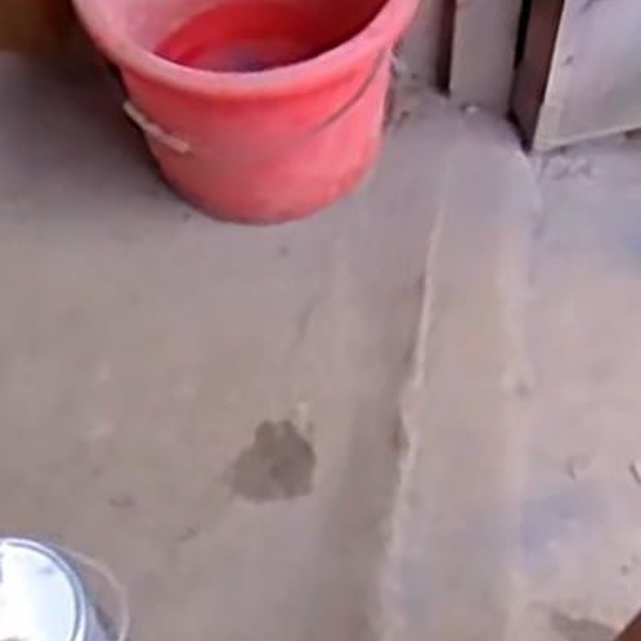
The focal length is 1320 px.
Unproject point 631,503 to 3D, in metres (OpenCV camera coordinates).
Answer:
(0.345, 0.202, 1.462)

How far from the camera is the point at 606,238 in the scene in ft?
5.561

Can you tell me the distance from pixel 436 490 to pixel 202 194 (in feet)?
1.511

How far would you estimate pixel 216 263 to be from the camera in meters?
1.684

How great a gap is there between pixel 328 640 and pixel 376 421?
0.254m

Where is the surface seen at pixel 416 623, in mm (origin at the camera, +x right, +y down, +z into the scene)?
(102, 314, 1407)

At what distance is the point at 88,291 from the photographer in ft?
5.468

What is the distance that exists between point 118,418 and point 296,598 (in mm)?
341

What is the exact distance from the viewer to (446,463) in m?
1.488

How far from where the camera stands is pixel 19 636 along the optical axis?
1211 mm

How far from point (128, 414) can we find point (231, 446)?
0.459ft

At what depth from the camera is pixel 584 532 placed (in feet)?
4.723

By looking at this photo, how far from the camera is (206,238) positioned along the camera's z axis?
168.6 cm

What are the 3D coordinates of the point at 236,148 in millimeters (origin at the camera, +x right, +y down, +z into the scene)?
(-94, -194, 1484)

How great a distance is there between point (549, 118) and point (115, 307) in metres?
0.605

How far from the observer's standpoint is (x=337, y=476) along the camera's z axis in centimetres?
148.9

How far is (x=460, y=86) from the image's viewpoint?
5.704 ft

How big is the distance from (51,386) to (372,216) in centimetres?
44.7
